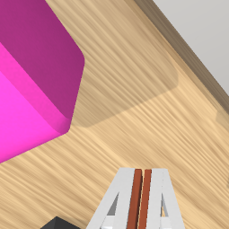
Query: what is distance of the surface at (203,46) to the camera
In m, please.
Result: I'd estimate 1.089 meters.
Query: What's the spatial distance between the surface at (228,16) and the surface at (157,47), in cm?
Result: Somewhere around 99.0 centimeters.
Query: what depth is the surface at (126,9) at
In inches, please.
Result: Maybe 4.7 inches.
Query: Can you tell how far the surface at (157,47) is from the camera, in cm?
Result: About 12.7 centimeters from the camera.
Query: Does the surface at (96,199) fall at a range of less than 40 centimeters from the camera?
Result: yes
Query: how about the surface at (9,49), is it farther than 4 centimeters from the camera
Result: yes
